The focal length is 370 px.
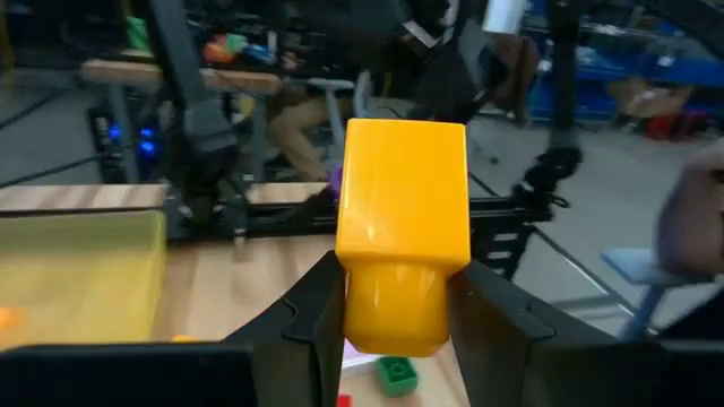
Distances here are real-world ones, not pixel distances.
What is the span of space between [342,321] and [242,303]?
38.9 centimetres

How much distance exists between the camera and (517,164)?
3.539 m

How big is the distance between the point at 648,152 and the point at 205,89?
569.9 cm

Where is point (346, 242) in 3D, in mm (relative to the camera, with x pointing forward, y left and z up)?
(92, 4, -9)

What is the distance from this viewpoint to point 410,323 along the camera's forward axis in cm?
9.0

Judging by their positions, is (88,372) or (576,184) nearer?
(88,372)

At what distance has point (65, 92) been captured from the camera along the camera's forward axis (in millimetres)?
3870

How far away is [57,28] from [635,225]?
5599mm

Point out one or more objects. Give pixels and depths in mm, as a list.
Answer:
- yellow brick (404,231): 94 mm

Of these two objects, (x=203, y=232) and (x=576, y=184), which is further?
(x=576, y=184)

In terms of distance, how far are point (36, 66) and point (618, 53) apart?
6.713 m

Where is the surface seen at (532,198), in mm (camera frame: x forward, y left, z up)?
(705, -325, 16)

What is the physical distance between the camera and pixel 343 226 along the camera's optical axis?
0.094 m

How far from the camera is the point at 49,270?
1.458 ft

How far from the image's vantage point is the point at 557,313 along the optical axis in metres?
0.067

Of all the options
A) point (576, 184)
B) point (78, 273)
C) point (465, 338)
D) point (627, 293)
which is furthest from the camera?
point (576, 184)

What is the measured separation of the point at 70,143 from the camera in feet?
9.223

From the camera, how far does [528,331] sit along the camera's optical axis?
0.201 feet
